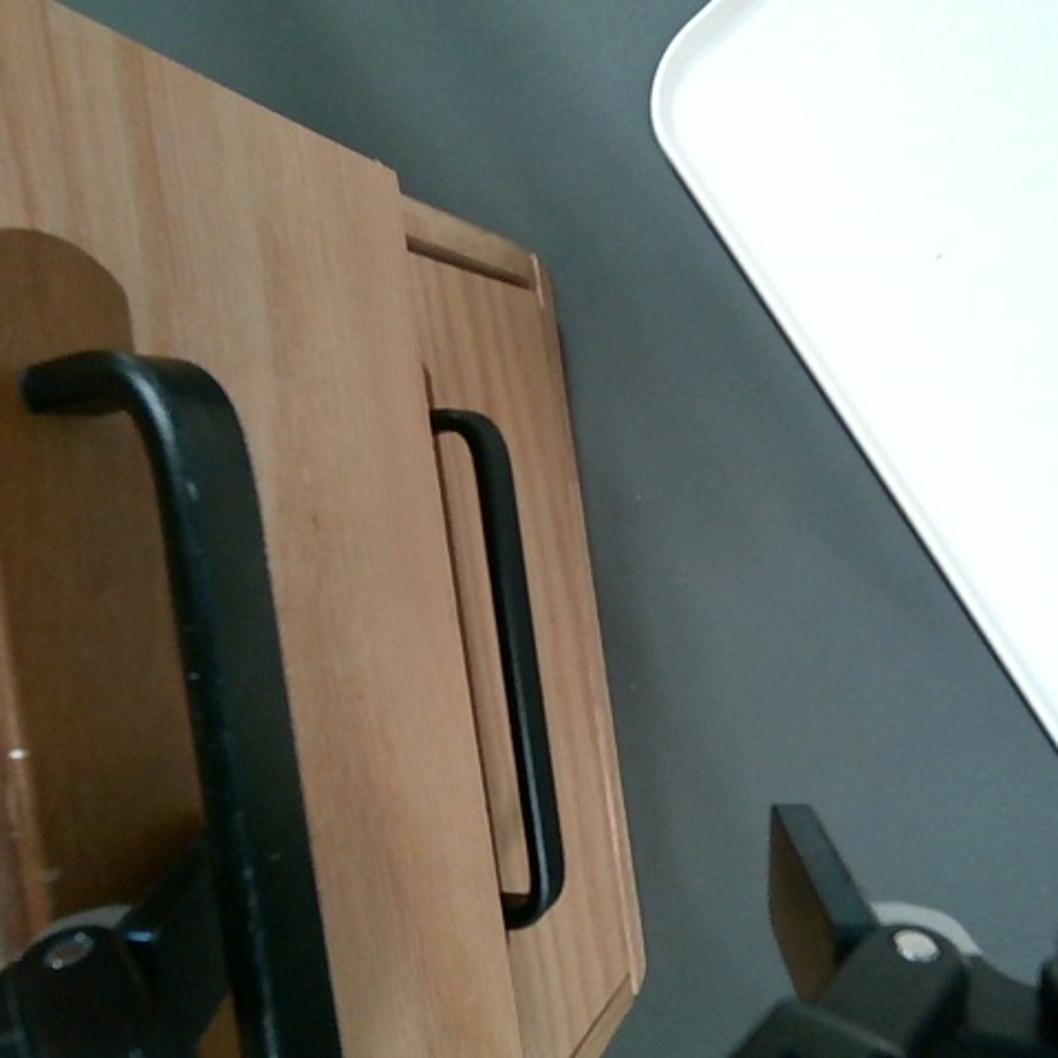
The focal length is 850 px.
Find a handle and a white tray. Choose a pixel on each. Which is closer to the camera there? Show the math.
Handle: at (488, 446), depth: about 26.9 cm
White tray: at (986, 208), depth: about 31.1 cm
Compare the depths: 26.9 < 31.1
Closer: handle
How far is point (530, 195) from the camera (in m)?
0.392
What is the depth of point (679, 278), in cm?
36.5
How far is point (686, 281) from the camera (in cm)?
36.4
